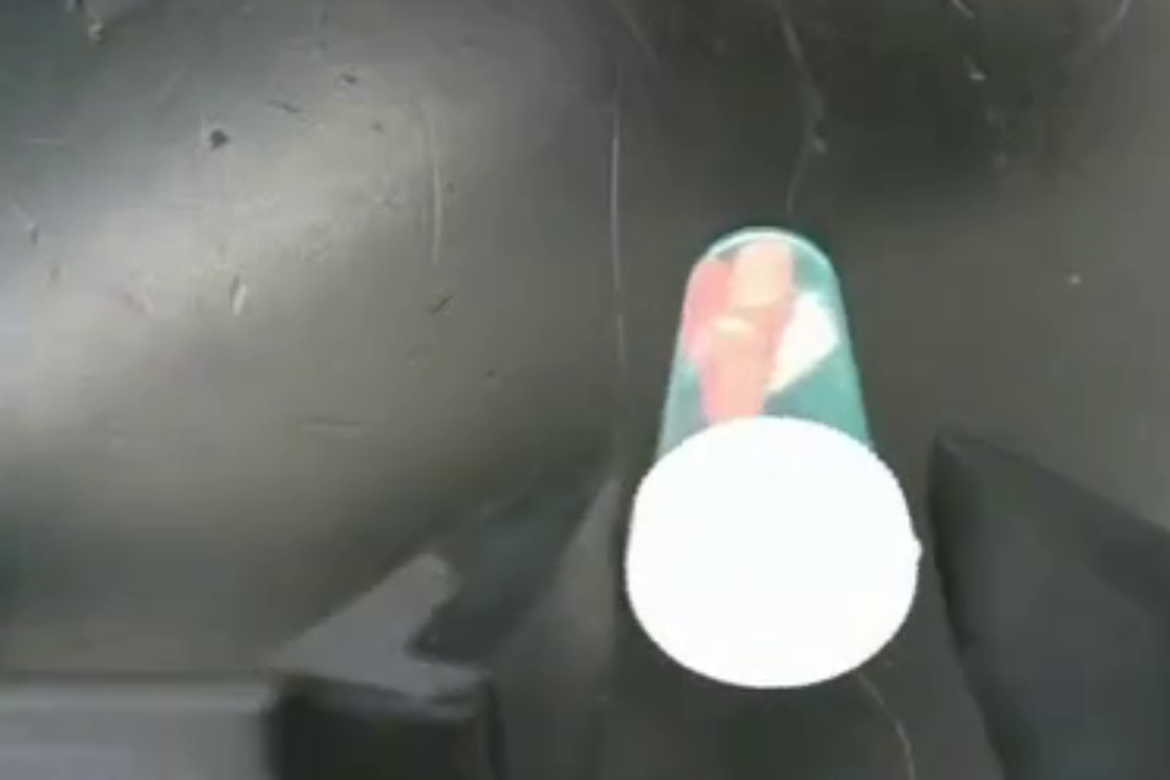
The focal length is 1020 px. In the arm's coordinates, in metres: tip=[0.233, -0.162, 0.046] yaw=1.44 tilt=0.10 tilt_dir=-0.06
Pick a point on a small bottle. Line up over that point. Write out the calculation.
Small bottle: pixel (768, 529)
Going straight down, the gripper lands at: (785, 463)
Gap right in the picture ≈ -0.003 m
Gap up in the picture ≈ 0.009 m, ignoring height (the point only appears below the landing spot because of the viewpoint)
Picture right, in the arm's axes = (cos(yaw), sin(yaw)) = (cos(1.44), sin(1.44)) = (0.130, 0.991)
Picture up, in the arm's axes = (-sin(yaw), cos(yaw)) = (-0.991, 0.130)
Move = gap right · picture right + gap up · picture up = -0.003 · (0.130, 0.991) + 0.009 · (-0.991, 0.130) = (-0.009, -0.002) m
Goal = tip + move = (0.233, -0.162) + (-0.009, -0.002) = (0.224, -0.164) m
Distance to move = √((-0.009)² + (-0.002)²) = 0.009 m
Lined up already (within 0.02 m)? 0.009 < 0.02, so yes
